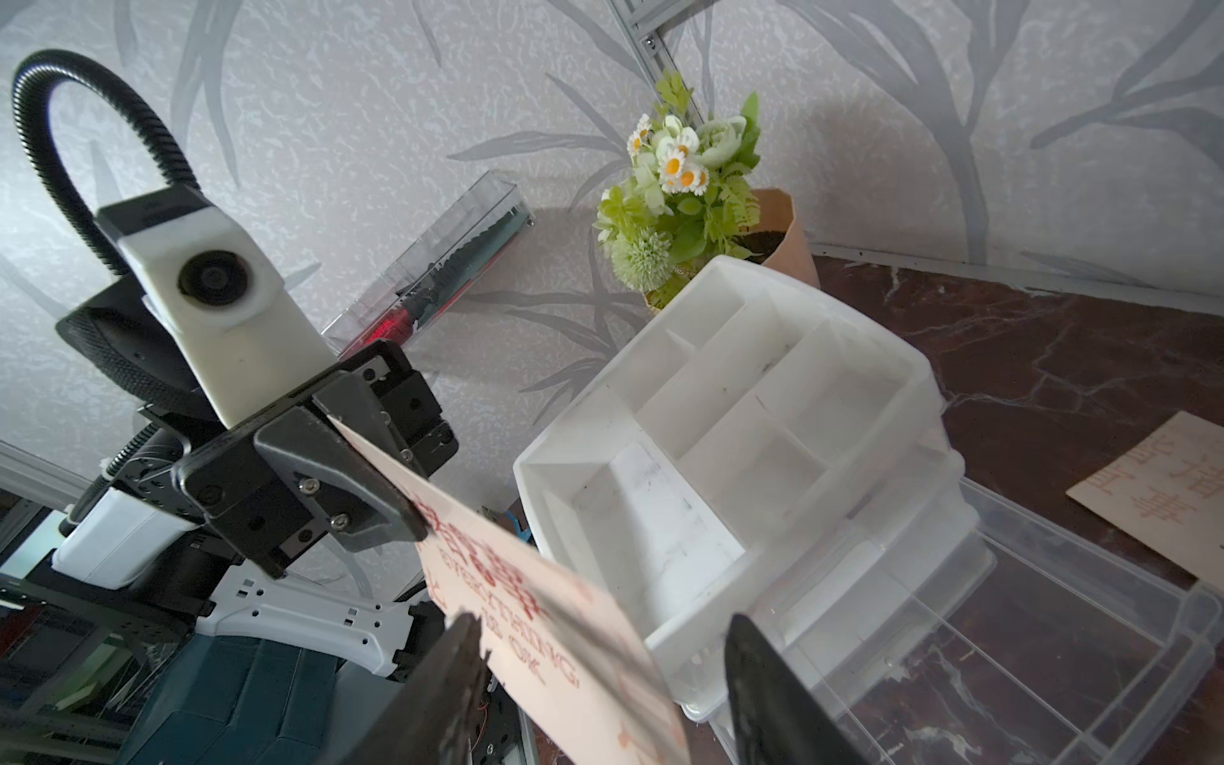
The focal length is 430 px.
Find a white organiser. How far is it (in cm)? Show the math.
Pixel: (758, 410)
Edges: (626, 346), (819, 548)
Size in the image = sqrt((819 - 626)**2 + (548 - 346)**2) = 279 px
True size ~ 18.5 cm
Depth = focal length * true size / size in the image = 430 * 18.5 / 279 = 28.5 cm
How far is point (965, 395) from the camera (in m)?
0.42
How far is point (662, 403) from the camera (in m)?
0.30
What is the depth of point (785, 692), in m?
0.07
